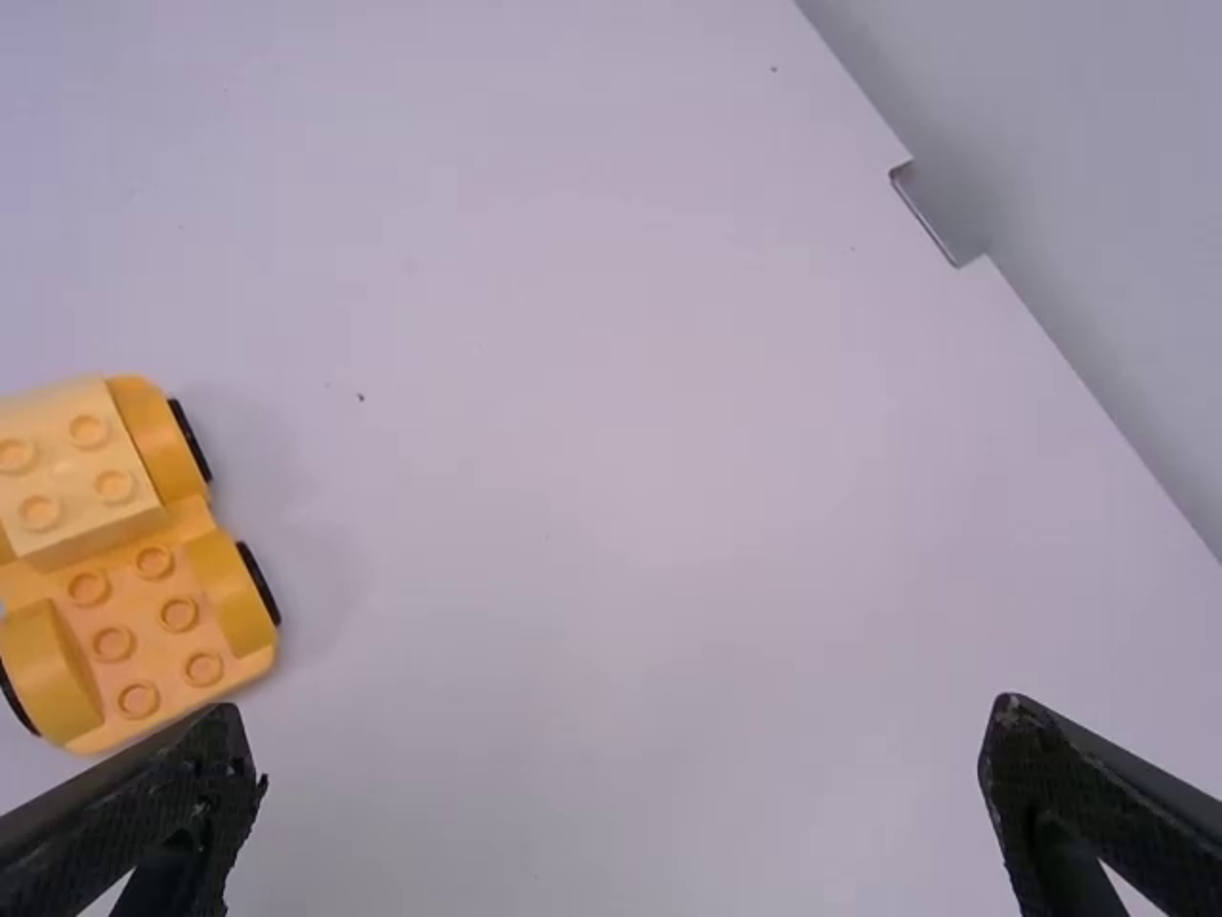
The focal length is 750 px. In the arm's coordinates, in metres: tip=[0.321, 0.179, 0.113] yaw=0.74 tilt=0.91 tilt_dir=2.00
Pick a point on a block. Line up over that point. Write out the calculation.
Block: at (79, 495)
Where the gripper would land: (441, 765)
Gap right in the image ≈ -0.099 m
Gap up in the image ≈ 0.061 m
Image right, in the arm's axes = (cos(yaw), sin(yaw)) = (cos(0.74), sin(0.74)) = (0.738, 0.674)
Image up, in the arm's axes = (-sin(yaw), cos(yaw)) = (-0.674, 0.738)
Move = gap right · image right + gap up · image up = -0.099 · (0.738, 0.674) + 0.061 · (-0.674, 0.738) = (-0.114, -0.022) m
New position = tip + move = (0.321, 0.179) + (-0.114, -0.022) = (0.207, 0.157) m
Length of the move = √((-0.114)² + (-0.022)²) = 0.116 m
Lined up already (within 0.02 m)? 0.116 ≥ 0.02, so no
